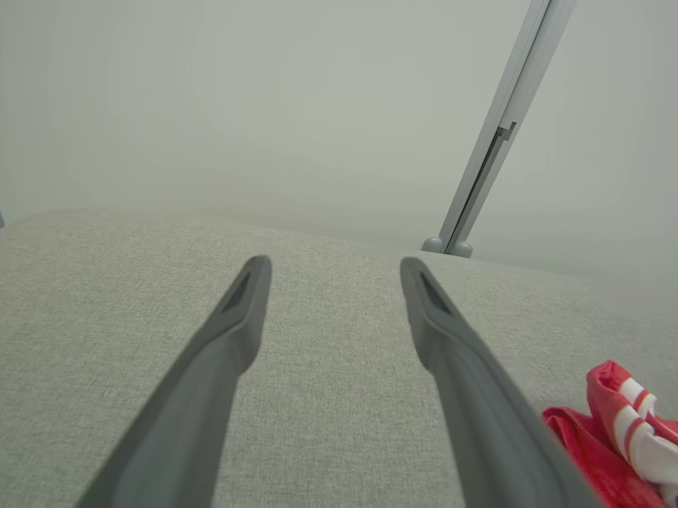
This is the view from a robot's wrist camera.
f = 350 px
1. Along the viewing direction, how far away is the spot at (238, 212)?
The spot at (238, 212) sits about 29.4 inches away.
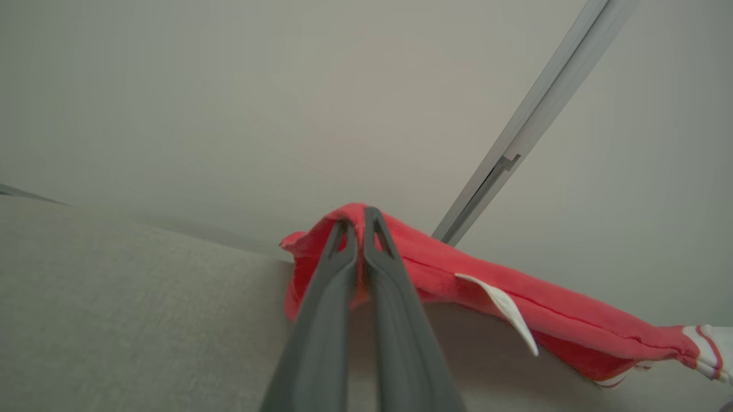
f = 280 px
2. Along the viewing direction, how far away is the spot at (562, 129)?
The spot at (562, 129) sits about 19.2 inches away.
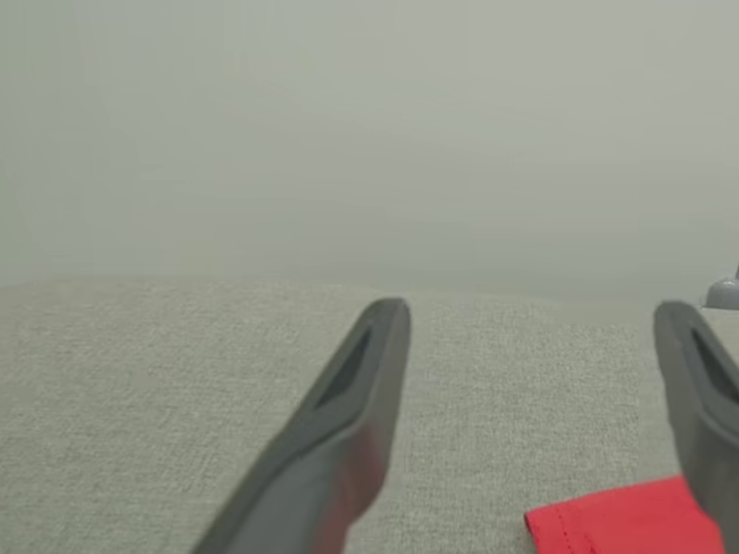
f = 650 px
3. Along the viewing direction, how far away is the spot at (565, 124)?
The spot at (565, 124) sits about 25.2 inches away.
